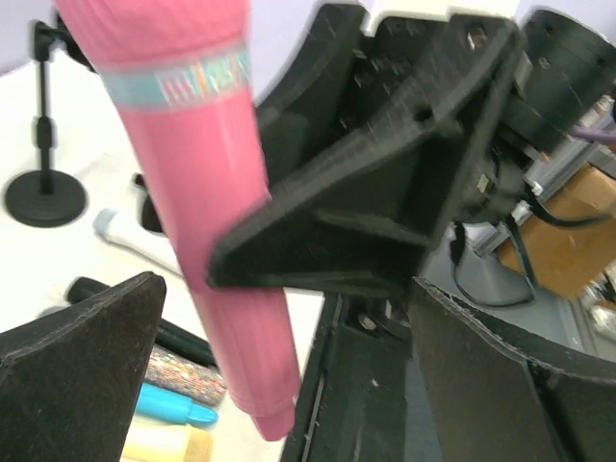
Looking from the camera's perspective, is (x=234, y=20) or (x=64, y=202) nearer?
(x=234, y=20)

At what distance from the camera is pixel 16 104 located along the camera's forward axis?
720 millimetres

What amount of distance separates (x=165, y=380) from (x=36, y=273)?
23.2 cm

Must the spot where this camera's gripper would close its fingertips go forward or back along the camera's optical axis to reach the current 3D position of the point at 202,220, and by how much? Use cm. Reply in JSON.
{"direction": "back", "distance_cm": 3.7}

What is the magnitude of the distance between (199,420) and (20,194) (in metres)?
0.414

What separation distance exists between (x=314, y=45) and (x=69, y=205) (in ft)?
1.869

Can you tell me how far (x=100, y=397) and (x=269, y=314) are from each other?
0.188 feet

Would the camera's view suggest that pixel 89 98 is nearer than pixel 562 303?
Yes

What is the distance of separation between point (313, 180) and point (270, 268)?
1.12 inches

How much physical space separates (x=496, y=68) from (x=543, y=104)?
0.268 ft

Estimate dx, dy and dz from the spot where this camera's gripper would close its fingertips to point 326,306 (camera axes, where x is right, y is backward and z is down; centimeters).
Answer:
(4.0, -54.6, 10.7)

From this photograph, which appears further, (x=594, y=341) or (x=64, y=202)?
(x=594, y=341)

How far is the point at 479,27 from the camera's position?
0.449 feet

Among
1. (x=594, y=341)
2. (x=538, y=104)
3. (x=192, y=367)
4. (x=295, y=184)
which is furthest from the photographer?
(x=594, y=341)

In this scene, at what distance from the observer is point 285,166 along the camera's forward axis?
168mm

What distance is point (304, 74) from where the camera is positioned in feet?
0.538

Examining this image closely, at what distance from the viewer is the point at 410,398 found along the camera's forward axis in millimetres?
636

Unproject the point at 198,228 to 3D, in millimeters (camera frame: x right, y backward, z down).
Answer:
(-30, -113, -1)

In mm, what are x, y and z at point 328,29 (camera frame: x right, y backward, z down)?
(8, -170, -82)

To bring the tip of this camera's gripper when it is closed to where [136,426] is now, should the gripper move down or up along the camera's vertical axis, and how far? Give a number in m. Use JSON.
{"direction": "down", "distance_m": 0.193}

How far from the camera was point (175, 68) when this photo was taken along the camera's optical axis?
0.089 m

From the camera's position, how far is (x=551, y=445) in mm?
64

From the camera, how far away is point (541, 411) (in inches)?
2.63

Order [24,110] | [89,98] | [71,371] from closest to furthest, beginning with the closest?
[71,371], [24,110], [89,98]

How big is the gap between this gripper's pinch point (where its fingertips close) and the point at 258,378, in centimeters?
3.9

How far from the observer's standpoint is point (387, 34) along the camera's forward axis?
170 mm

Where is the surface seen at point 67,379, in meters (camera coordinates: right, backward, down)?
(-0.052, -0.087, 0.032)
